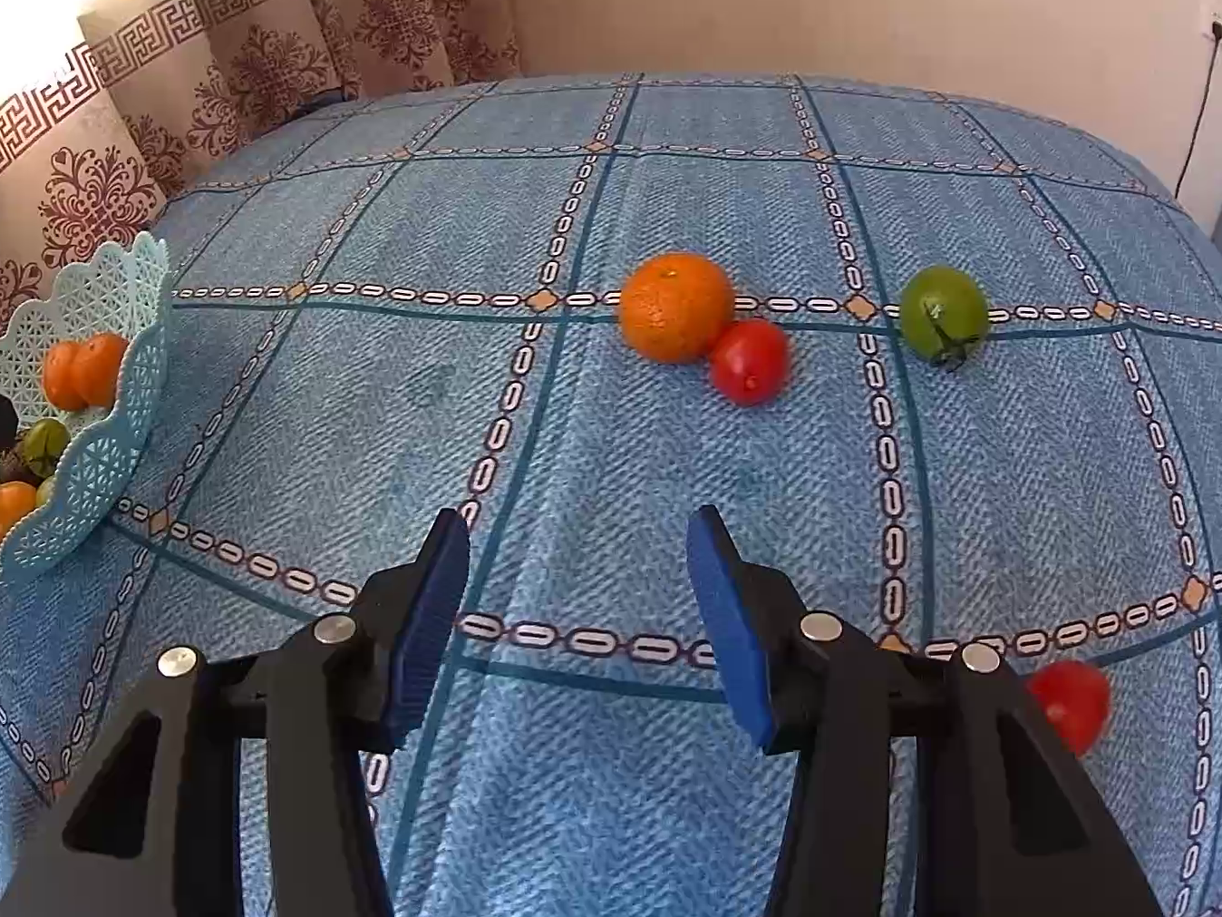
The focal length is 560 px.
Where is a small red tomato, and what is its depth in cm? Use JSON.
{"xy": [750, 360], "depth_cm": 16.3}
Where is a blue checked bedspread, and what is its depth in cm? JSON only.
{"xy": [491, 414], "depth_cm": 18.8}
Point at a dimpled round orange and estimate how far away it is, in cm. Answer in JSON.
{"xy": [675, 306], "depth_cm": 17.2}
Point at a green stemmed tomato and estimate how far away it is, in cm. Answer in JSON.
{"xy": [943, 314], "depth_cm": 15.6}
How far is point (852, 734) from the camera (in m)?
0.053
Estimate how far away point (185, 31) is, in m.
0.338
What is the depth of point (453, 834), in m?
0.101
